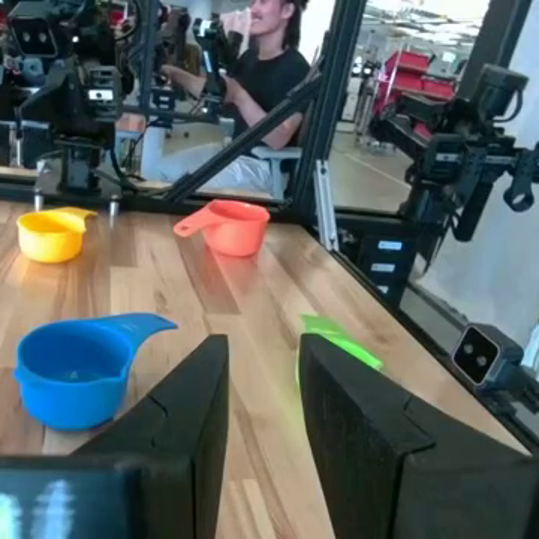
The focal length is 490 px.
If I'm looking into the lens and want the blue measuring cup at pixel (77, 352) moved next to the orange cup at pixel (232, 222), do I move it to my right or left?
left
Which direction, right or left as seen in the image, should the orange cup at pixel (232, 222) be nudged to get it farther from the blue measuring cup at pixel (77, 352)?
right
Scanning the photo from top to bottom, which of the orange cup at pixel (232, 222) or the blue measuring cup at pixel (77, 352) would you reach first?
the orange cup
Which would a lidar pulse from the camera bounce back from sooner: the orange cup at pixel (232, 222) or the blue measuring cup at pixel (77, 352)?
the blue measuring cup
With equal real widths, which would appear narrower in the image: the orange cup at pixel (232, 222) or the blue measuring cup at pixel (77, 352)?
the orange cup
